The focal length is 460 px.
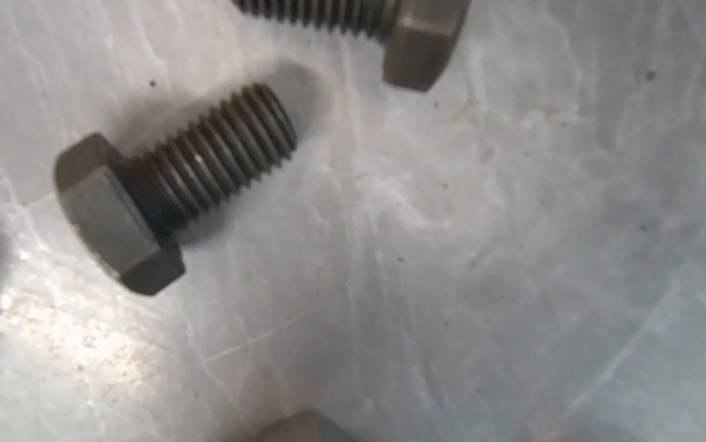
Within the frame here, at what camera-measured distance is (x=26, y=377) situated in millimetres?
81

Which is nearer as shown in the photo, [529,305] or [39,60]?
[39,60]

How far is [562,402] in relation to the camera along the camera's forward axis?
101mm

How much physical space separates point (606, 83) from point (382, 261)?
50 millimetres

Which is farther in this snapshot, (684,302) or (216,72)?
(684,302)

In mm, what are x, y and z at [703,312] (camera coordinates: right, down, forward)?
(70, 18, 102)

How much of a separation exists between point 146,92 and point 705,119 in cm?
10.2

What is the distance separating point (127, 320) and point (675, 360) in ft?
0.367

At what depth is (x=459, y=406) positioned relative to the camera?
9.7 cm

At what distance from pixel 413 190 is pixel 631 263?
46mm

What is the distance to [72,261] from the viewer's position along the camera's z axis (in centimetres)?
7.9

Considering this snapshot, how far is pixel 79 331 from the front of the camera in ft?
0.266

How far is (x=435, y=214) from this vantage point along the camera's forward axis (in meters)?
0.089

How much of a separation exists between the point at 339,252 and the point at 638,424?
7.5 centimetres

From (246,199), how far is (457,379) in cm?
5.5

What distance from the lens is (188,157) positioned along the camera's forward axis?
0.066m

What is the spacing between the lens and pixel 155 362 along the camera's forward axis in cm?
8.4

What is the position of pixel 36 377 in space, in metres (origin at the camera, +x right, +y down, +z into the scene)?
(-0.062, 0.029, 0.081)

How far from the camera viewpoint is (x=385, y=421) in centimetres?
9.5

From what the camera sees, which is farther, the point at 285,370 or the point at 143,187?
the point at 285,370

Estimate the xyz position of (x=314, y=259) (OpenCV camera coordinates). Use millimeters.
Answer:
(-8, 7, 86)
